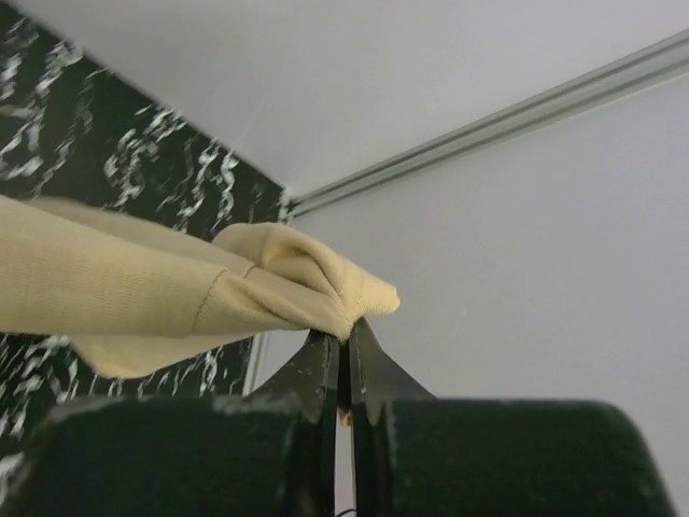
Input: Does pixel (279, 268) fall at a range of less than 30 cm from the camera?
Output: Yes.
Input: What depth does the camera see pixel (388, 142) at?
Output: Measured from the camera, pixel (388, 142) is 65.8 cm away.
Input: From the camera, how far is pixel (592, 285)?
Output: Measured from the camera, pixel (592, 285) is 42.9 cm away.
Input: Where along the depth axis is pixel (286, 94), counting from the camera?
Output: The range from the camera to pixel (286, 94) is 59.2 cm.
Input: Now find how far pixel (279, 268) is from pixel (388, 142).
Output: Pixel (279, 268) lies at a distance from pixel (388, 142) of about 56.3 cm.
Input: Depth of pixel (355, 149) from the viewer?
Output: The image puts pixel (355, 149) at a depth of 68.0 cm.
